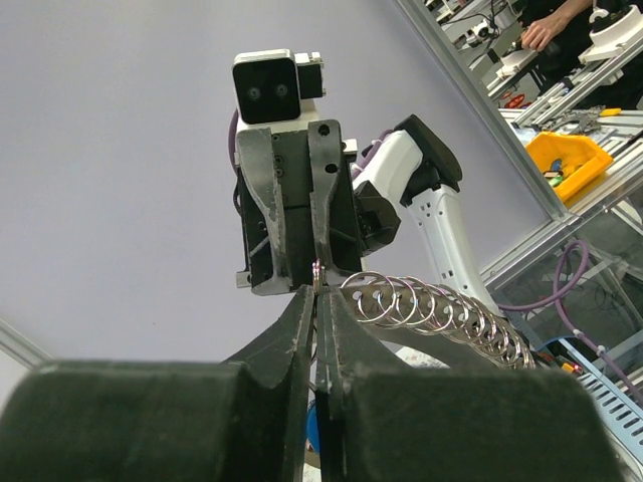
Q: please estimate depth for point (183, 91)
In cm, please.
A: Estimated at 69.1 centimeters.
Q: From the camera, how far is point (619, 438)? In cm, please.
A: Maybe 41.7 centimeters.
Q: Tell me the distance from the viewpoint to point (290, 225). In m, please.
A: About 0.235 meters.
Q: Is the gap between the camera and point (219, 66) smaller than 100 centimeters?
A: yes
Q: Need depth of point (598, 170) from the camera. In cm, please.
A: Around 75.0 centimeters.
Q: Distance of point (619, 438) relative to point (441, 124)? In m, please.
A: It comes to 0.540 meters.
